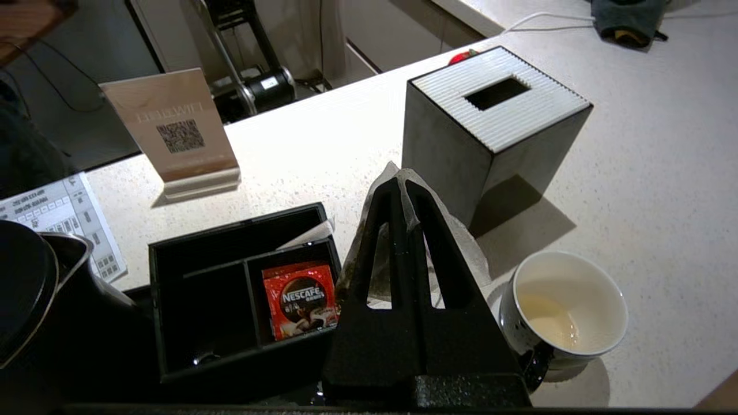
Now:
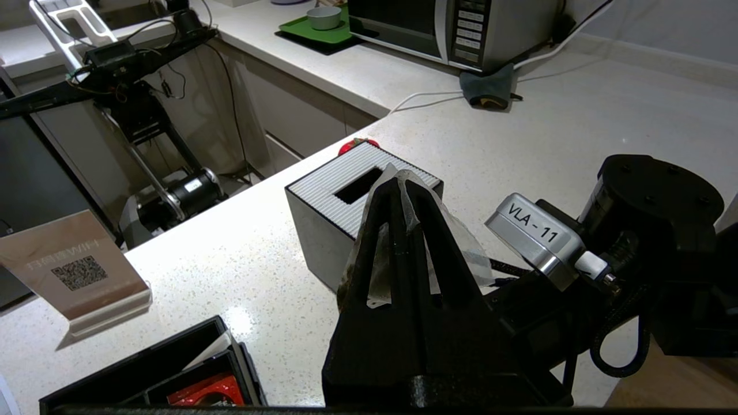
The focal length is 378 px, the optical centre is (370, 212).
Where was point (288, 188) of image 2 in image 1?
[411, 82]
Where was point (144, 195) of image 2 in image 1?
[218, 86]
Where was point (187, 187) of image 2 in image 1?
[263, 83]
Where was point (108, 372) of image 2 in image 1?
[211, 234]
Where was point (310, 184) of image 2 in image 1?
[437, 81]
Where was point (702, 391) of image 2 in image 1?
out of view
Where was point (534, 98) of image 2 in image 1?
[682, 40]
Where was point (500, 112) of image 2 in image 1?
[636, 50]
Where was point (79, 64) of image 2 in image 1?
out of view
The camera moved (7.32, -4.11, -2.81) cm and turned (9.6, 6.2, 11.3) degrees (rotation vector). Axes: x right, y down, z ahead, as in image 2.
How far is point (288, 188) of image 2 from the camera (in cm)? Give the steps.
Same point in image 1: (411, 82)
Lens distortion: small
With the camera's turn undone = (411, 82) rotated by (-9.6, -6.2, -11.3) degrees = (350, 148)
Disparity in x = 350 - 288 = 62 px
Pixels from centre = 350 - 370 = -20 px
Depth = (focal length * move right - pixels from centre * move ahead) / disparity = (378 * 7.32 - (-20) * (-2.81)) / 62 = (2766.96 - 56.2) / 62 = 2710.76 / 62 = 43.7 cm
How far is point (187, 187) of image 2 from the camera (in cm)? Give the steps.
Same point in image 1: (263, 83)
Lens distortion: small
With the camera's turn undone = (263, 83) rotated by (-9.6, -6.2, -11.3) degrees = (205, 174)
Disparity in x = 205 - 187 = 18 px
Pixels from centre = 205 - 370 = -165 px
Depth = (focal length * move right - pixels from centre * move ahead) / disparity = (378 * 7.32 - (-165) * (-2.81)) / 18 = (2766.96 - 463.65) / 18 = 2303.31 / 18 = 128.0 cm
